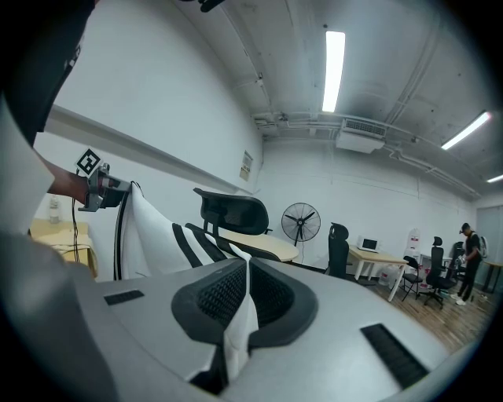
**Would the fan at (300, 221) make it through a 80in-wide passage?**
yes

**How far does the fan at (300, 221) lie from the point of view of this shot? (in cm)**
Roughly 227.4cm.

